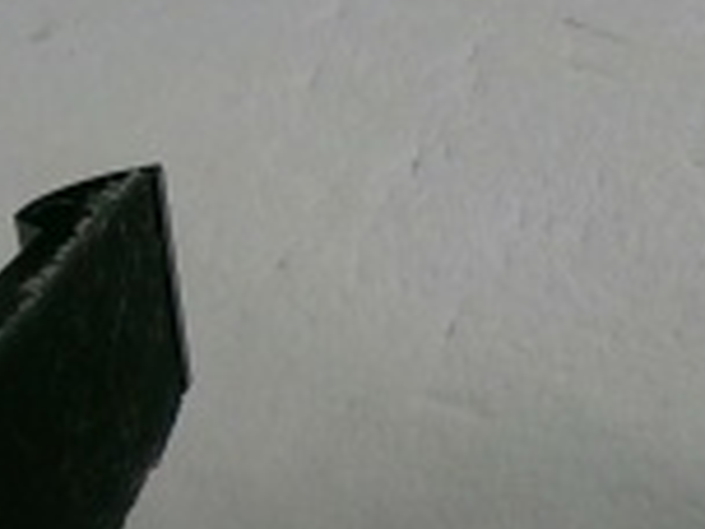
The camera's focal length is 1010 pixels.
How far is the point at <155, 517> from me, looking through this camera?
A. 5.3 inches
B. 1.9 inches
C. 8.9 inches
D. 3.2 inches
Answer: A. 5.3 inches
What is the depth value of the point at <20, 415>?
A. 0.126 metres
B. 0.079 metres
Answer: B. 0.079 metres
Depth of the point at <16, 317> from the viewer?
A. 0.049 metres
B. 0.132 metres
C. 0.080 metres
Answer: C. 0.080 metres
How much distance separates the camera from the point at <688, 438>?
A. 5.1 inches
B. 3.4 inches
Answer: A. 5.1 inches
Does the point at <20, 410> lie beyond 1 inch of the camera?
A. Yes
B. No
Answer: A. Yes
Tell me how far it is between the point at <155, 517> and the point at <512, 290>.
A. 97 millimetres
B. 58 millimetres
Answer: B. 58 millimetres
